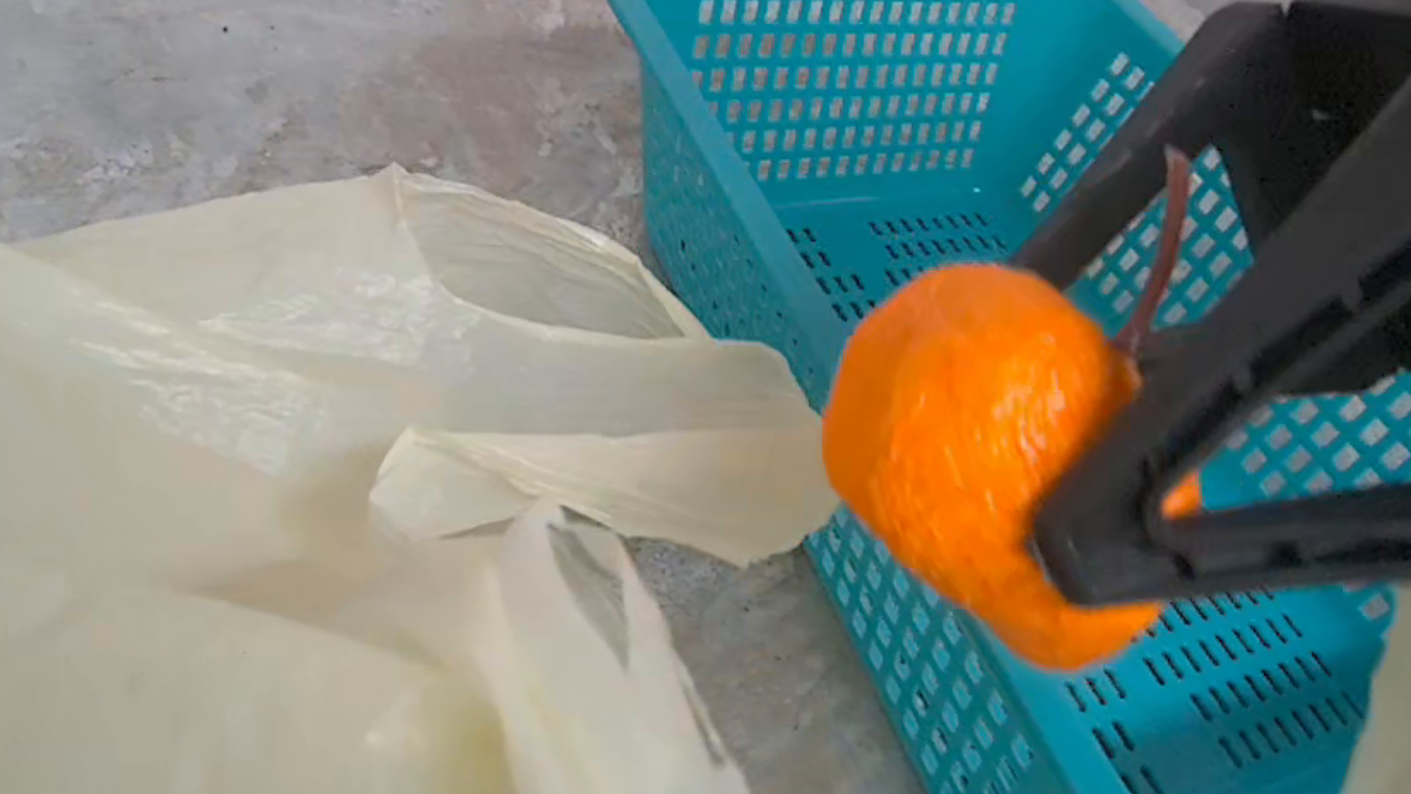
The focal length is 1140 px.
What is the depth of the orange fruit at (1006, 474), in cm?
15.2
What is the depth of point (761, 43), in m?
0.518
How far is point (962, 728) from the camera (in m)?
0.326
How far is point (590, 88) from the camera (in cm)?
57.5
